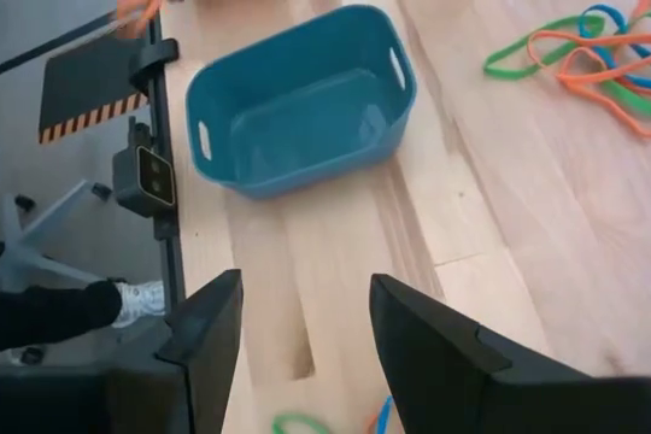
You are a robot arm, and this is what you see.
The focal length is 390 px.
How far does the hand need to go straight ahead to be even with the blue basket at (300, 103)? (in centimetres) Number only.
24.4
What vertical jog, in the gripper's frame, puts the fingertips in line with the blue basket at (300, 103)? (in centimetres) Number only. Use signs: + is down.
-3.2
